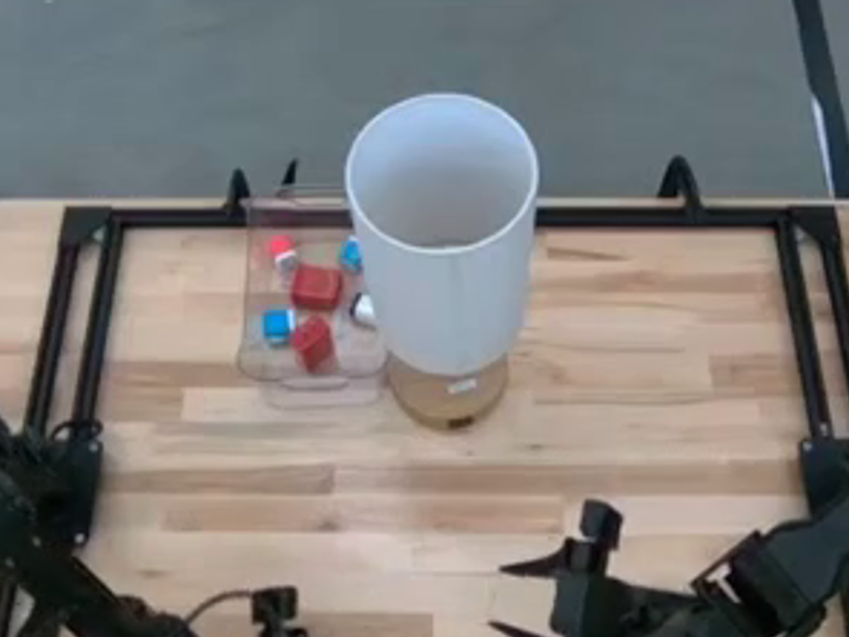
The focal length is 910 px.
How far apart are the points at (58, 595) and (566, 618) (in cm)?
38.2
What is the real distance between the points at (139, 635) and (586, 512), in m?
0.38
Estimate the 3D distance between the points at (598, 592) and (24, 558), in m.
0.42
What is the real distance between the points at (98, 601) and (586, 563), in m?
0.39
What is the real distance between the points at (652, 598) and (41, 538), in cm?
46.3
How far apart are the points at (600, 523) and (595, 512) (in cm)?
1.0
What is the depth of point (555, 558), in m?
0.77
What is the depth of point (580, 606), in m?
0.68
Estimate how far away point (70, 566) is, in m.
0.69
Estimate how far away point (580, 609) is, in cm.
67.6
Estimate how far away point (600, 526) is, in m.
0.75
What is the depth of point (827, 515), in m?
0.66
